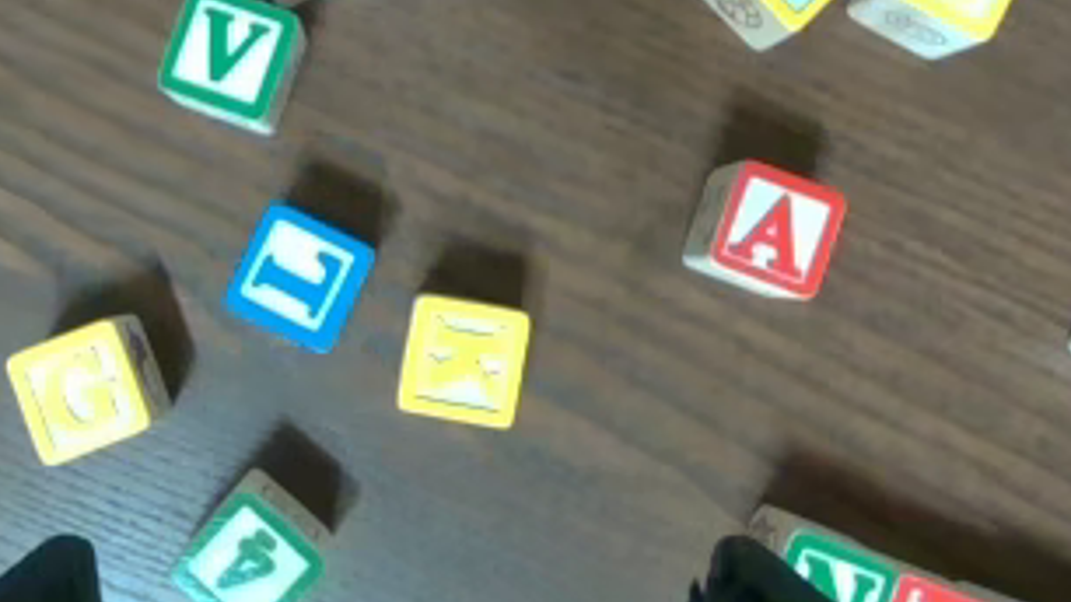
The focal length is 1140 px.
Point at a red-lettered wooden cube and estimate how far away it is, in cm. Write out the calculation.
Location: (768, 218)
Endpoints: (697, 207), (830, 252)
Apparent span = sqrt((830 - 697)^2 + (252 - 207)^2) = 140 px
True span: about 3.6 cm
Distance = focal length * true span / apparent span = 1140 * 3.6 / 140 = 29.3 cm
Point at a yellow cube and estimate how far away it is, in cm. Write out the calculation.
Location: (456, 379)
Endpoints: (454, 418), (475, 301)
Apparent span = sqrt((475 - 454)^2 + (418 - 301)^2) = 119 px
True span: about 3.1 cm
Distance = focal length * true span / apparent span = 1140 * 3.1 / 119 = 29.7 cm
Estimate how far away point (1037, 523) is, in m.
0.321
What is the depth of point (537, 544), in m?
0.320
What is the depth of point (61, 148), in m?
0.327
